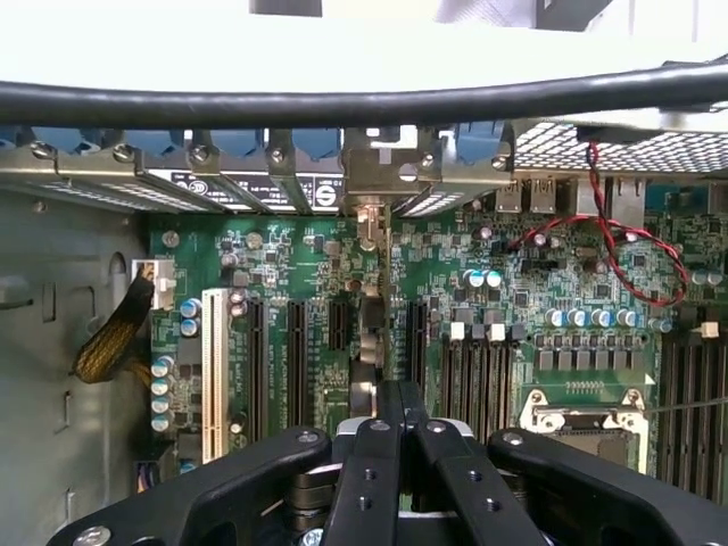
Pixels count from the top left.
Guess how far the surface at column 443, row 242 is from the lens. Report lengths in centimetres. 23.6
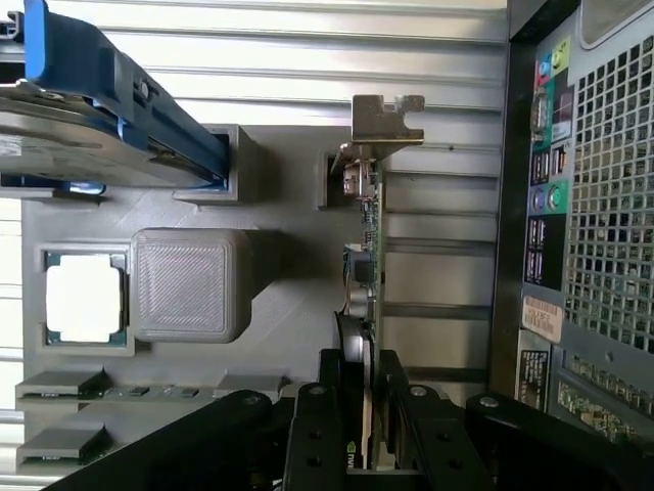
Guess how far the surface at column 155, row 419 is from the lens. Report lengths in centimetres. 23.7
